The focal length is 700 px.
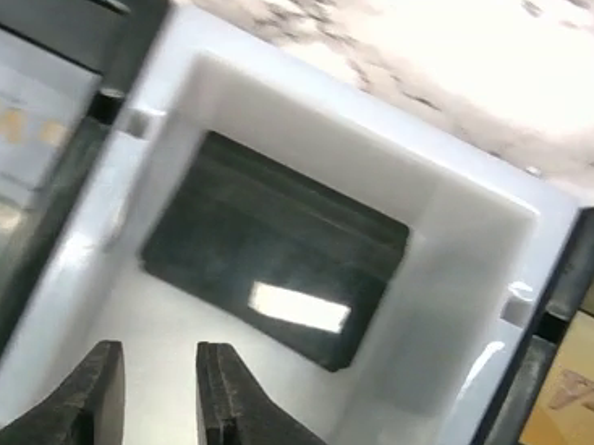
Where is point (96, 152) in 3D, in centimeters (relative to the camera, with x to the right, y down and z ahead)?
(-5.3, -1.8, 18.0)

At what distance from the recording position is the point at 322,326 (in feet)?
0.856

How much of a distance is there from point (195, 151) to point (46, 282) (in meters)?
0.097

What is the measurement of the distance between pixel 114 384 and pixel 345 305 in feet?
0.471

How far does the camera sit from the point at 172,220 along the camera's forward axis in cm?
25.5

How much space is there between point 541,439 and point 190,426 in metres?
0.129

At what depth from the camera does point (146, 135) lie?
0.600 feet

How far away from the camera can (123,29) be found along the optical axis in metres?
0.183

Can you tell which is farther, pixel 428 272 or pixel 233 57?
pixel 428 272

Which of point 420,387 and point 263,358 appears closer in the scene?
point 420,387

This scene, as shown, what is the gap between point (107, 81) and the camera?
0.596 ft

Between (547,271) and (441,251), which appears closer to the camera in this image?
(547,271)

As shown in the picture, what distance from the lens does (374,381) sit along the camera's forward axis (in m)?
0.243

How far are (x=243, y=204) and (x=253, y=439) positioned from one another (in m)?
0.174

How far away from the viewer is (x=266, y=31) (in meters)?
0.269

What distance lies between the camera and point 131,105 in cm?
18.3

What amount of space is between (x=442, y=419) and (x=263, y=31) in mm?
156

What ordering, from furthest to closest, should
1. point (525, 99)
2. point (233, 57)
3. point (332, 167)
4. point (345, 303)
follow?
point (525, 99), point (345, 303), point (332, 167), point (233, 57)

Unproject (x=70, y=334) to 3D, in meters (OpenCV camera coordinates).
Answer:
(-0.063, 0.031, 0.187)

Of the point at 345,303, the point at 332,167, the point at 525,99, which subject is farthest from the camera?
the point at 525,99

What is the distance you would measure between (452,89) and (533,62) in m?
0.034

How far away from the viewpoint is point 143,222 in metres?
0.253

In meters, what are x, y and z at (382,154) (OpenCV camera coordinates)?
(0.024, -0.019, 0.209)
